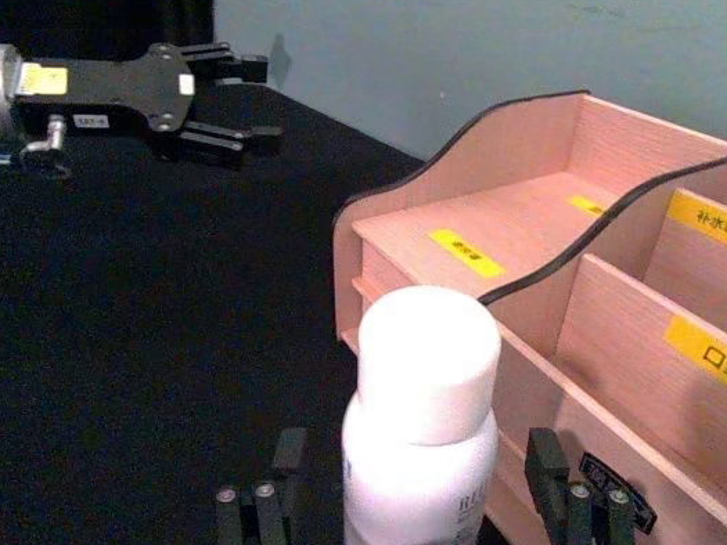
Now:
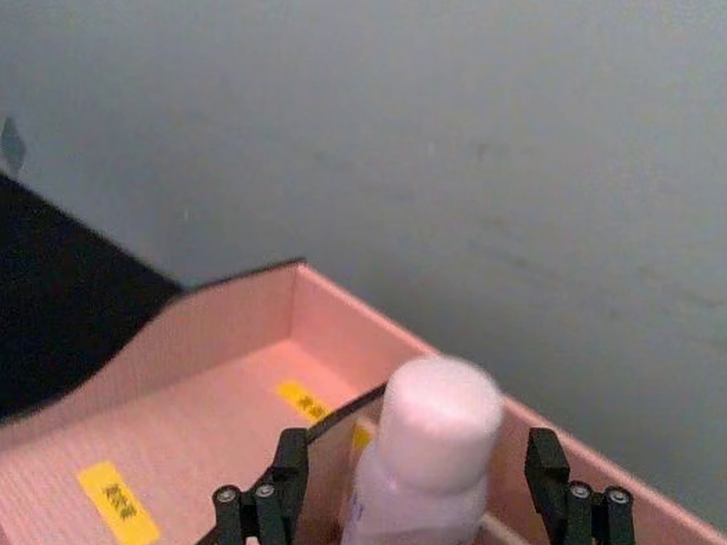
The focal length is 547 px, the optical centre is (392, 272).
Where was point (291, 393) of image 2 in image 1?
[578, 202]
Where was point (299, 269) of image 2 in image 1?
[585, 97]
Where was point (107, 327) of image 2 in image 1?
hidden
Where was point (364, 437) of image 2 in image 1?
[681, 205]
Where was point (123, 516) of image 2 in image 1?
[472, 258]
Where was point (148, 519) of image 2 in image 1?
[492, 262]
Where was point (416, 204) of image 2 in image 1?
[699, 35]
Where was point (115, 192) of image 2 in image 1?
[373, 86]
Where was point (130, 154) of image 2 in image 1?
[391, 46]
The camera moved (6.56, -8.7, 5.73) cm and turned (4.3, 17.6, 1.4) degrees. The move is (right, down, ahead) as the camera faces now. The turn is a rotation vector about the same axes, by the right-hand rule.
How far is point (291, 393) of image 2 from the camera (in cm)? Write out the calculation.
Match in image 1: (578, 202)
Lens distortion: small
Corrected for the turn = (578, 202) rotated by (-4.3, -17.6, -1.4) degrees = (401, 244)
Shift in y = 244 - 393 = -149 px
Pixels from centre = 244 - 272 = -28 px
Depth = (focal length * move down - pixels from centre * move ahead) / shift = (547 * (-8.7) - (-28) * 5.73) / (-149) = (-4758.9 - (-160.44)) / (-149) = -4598.46 / (-149) = 30.9 cm
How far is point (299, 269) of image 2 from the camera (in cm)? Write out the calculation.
Match in image 1: (585, 97)
Lens distortion: small
Corrected for the turn = (585, 97) rotated by (-4.3, -17.6, -1.4) degrees = (404, 147)
Shift in y = 147 - 269 = -122 px
Pixels from centre = 147 - 272 = -125 px
Depth = (focal length * move down - pixels from centre * move ahead) / shift = (547 * (-8.7) - (-125) * 5.73) / (-122) = (-4758.9 - (-716.25)) / (-122) = -4042.65 / (-122) = 33.1 cm
